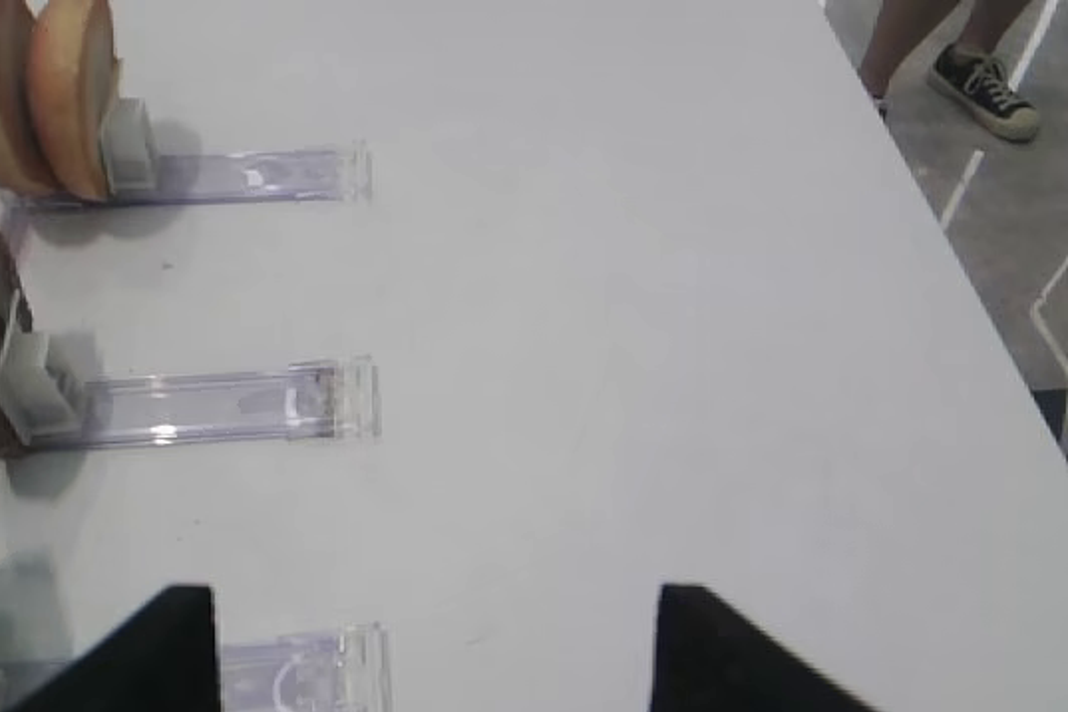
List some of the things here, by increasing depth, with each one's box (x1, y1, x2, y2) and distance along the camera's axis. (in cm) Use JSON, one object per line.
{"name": "clear plastic rail", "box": [28, 358, 380, 451], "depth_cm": 40.7}
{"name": "toy burger bun", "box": [26, 0, 119, 201], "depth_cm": 41.2}
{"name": "clear plastic rail", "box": [32, 99, 372, 209], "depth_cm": 46.5}
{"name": "black sneaker", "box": [929, 46, 1040, 143], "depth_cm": 191.1}

